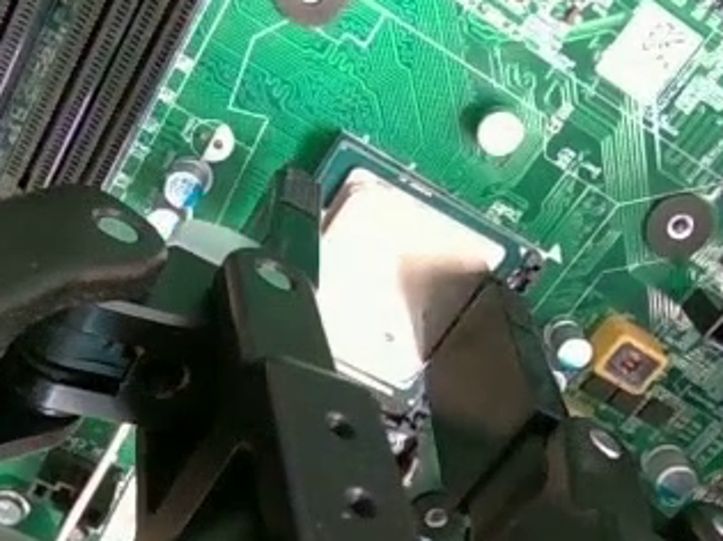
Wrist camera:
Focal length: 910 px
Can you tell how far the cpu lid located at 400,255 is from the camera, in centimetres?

15.7 centimetres.

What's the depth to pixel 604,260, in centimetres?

16.3 centimetres.

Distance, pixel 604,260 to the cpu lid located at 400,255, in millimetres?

37 millimetres.

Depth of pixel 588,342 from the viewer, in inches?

6.4 inches.

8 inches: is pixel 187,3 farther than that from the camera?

Nope.

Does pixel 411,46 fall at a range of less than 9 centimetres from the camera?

Nope.

